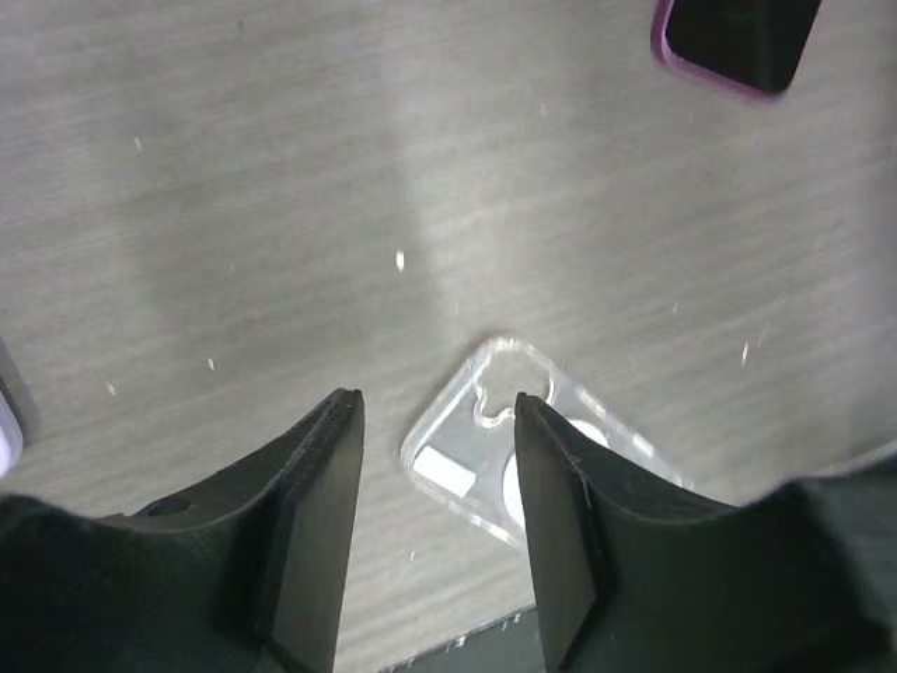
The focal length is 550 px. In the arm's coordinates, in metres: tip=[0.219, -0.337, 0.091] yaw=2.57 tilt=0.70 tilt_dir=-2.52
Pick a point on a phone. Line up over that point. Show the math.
Phone: pixel (743, 45)
Spot straight below the gripper: (381, 343)
Gap right in the picture ≈ 0.156 m
Gap up in the picture ≈ 0.120 m
Picture right, in the arm's axes = (cos(yaw), sin(yaw)) = (cos(2.57), sin(2.57)) = (-0.841, 0.541)
Picture up, in the arm's axes = (-sin(yaw), cos(yaw)) = (-0.541, -0.841)
Move = gap right × picture right + gap up × picture up = 0.156 × (-0.841, 0.541) + 0.120 × (-0.541, -0.841) = (-0.196, -0.017) m
Target = tip + move = (0.219, -0.337) + (-0.196, -0.017) = (0.023, -0.354) m
Length of the move = √((-0.196)² + (-0.017)²) = 0.197 m
Already lined up (within 0.02 m)? 0.197 ≥ 0.02, so no
